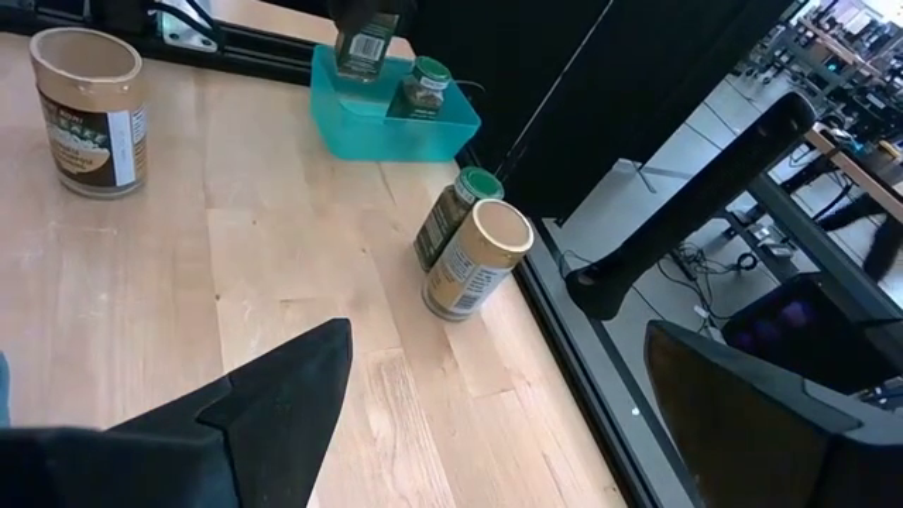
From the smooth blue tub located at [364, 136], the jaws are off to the right as seen in the photo.
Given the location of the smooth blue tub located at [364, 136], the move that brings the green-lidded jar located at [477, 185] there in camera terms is 11.9 centimeters left, 6.9 centimeters up and 9.3 centimeters forward.
